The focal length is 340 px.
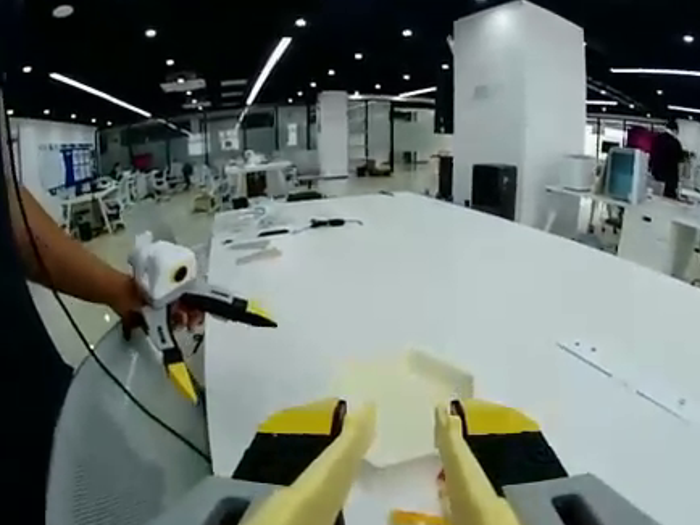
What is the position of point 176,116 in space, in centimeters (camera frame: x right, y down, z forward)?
(-369.2, -292.3, 594.5)

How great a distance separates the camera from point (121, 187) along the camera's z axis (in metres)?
5.21

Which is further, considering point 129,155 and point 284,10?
point 129,155

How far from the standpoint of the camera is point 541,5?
91.56 inches

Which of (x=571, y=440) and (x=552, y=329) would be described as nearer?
(x=571, y=440)

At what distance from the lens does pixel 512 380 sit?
1.478 ft

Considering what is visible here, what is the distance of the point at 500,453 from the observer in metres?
0.07

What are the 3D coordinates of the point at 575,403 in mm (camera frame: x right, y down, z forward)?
(310, 207, 376)

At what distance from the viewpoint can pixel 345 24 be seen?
3.58 meters

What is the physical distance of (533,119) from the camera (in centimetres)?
253.1

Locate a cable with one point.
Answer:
[326, 223]

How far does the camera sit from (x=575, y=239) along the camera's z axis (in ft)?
9.19

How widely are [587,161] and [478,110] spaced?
4.269 feet

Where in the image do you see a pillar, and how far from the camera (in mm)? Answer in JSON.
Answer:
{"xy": [520, 107], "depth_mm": 2533}

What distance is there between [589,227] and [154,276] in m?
3.70

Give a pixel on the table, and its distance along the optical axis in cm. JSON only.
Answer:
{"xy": [568, 285], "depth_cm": 72.9}

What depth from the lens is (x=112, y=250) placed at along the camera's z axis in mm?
4016

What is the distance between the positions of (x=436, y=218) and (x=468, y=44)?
2.73m

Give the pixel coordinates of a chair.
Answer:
(118, 479)

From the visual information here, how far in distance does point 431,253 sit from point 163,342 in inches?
32.28
